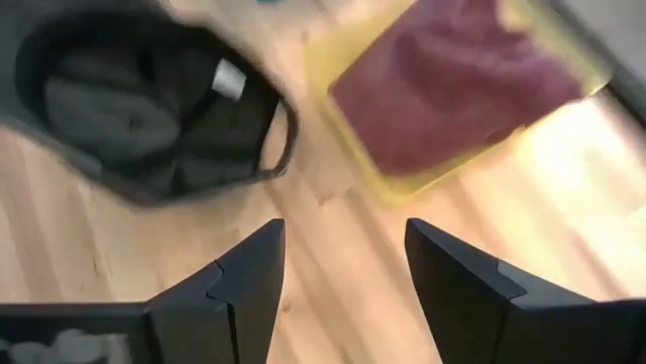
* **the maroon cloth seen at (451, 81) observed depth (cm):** 30
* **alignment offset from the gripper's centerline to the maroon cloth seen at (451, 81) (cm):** 11 to the right / 4 up
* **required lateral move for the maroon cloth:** right
